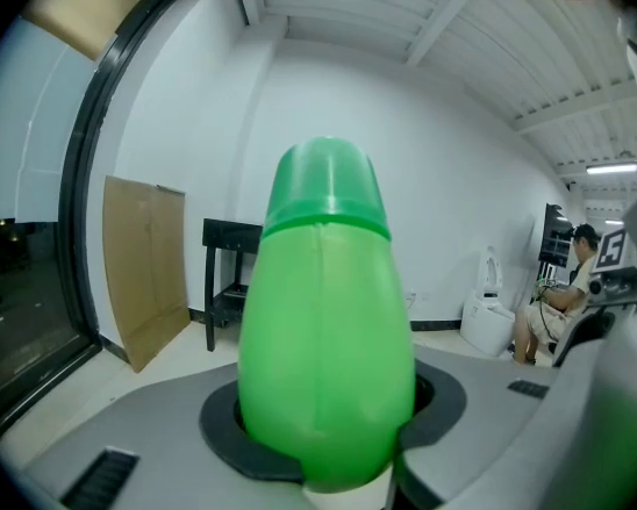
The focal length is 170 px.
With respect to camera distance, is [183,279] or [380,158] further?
[380,158]

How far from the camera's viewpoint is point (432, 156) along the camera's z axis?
1.256m

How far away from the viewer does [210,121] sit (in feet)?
3.183

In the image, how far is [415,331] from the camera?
1.559 meters

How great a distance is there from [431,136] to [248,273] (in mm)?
2020

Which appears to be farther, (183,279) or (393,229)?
(393,229)

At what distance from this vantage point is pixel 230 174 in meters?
1.076

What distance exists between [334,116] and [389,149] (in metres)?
0.529

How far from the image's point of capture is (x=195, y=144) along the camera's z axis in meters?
0.990

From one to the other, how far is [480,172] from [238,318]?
2477 mm

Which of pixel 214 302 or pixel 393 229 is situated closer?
pixel 214 302

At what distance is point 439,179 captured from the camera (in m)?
1.296

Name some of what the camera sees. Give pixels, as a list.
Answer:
- bottle (327, 330)
- seated person (556, 302)

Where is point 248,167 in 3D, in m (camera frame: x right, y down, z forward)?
(-0.557, -0.679, 1.248)

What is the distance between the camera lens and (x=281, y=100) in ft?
3.766

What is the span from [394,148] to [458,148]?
0.737 metres

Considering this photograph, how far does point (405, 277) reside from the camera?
145.0 cm

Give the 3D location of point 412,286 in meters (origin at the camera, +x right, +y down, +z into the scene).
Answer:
(0.856, 0.293, 1.471)
